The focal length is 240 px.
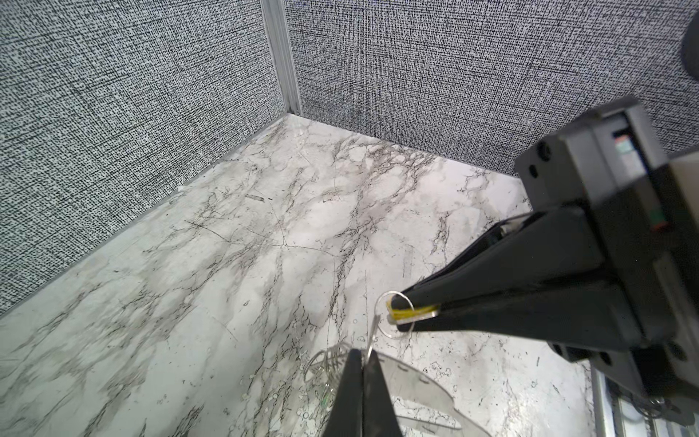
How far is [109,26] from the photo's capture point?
14.46 inches

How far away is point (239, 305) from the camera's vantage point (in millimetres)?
339

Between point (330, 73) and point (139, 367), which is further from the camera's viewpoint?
point (330, 73)

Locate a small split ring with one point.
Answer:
[393, 315]

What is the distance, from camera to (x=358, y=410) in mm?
66

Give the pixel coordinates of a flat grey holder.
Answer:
(415, 382)

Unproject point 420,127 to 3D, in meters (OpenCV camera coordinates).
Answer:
(0.151, -0.227, 0.610)

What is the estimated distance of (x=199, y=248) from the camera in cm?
39.9

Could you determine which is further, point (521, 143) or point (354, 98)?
point (354, 98)

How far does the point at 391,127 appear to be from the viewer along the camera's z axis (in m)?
0.645

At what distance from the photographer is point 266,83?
0.640 meters

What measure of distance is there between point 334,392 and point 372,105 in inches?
23.18

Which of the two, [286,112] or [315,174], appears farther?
[286,112]

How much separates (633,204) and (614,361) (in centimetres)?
6.6

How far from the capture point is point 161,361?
0.296m

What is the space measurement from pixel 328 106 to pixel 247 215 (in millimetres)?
403

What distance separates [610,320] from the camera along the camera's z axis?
7.9 cm

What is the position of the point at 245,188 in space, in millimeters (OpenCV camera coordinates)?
(-231, -68, 490)

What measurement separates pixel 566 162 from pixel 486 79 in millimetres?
503
